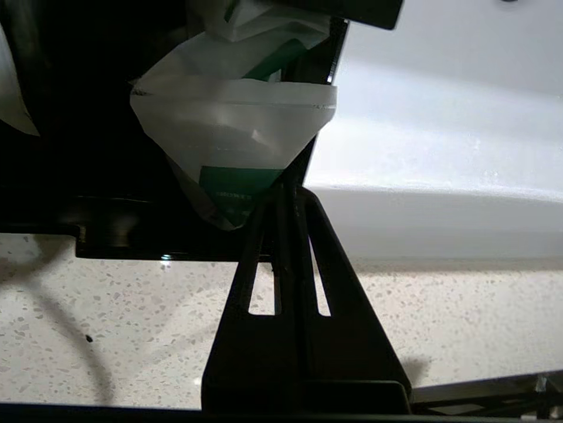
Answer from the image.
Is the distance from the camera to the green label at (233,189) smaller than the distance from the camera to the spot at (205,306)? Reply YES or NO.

YES

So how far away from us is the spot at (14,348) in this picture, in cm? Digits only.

20

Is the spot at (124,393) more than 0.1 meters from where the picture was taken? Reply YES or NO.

YES

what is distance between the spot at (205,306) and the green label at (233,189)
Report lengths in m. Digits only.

0.12

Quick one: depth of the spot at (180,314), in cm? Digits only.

23

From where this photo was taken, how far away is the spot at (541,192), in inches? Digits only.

19

